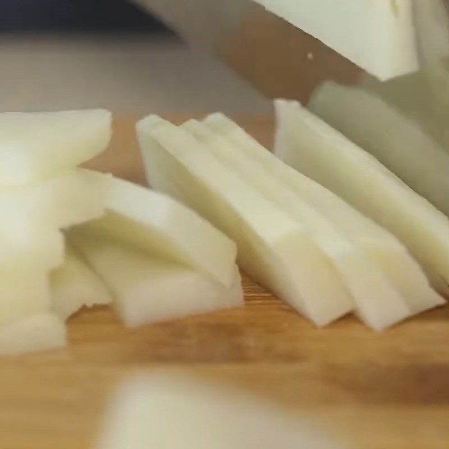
Prompt: Find the depth of the bamboo shoot slice at 343,219. Measure in cm. Digits only.
Response: 17.3

